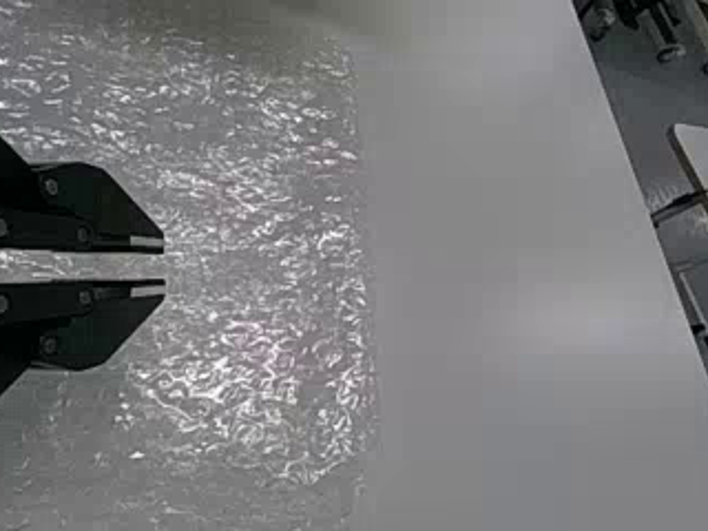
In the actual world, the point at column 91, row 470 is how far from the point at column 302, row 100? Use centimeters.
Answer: Around 24.0 centimetres
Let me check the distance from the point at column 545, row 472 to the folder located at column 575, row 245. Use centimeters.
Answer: No folder in view
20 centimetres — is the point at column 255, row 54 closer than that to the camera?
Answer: No
